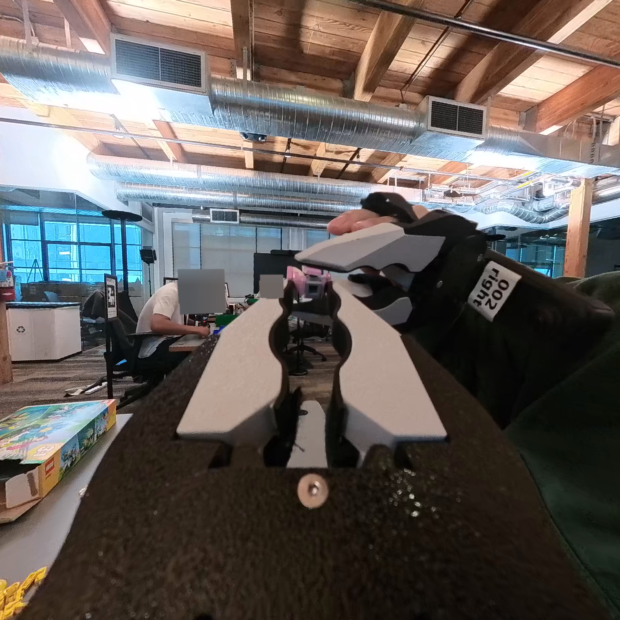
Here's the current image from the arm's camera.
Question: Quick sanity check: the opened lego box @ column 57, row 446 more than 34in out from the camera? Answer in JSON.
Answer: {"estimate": false}

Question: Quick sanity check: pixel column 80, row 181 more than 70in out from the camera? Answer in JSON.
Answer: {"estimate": true}

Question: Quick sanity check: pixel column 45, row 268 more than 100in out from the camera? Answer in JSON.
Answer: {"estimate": true}

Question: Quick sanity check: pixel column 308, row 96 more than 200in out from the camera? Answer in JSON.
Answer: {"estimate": false}

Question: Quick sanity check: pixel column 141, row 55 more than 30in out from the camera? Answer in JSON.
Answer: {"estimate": true}

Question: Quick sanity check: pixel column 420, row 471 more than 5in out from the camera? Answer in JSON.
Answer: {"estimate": false}

